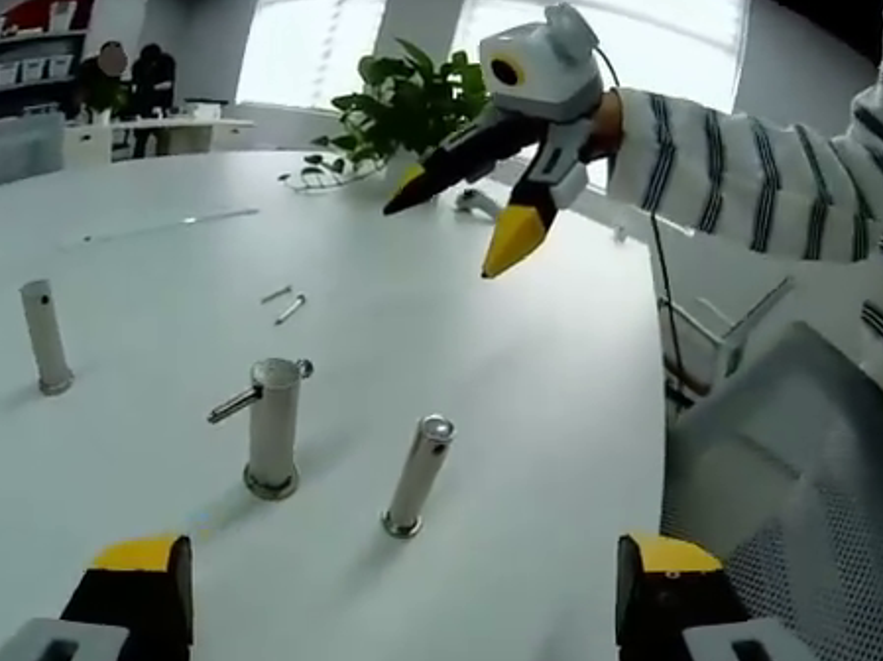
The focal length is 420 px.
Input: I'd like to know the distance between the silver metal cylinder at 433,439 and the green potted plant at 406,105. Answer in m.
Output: approximately 0.790 m
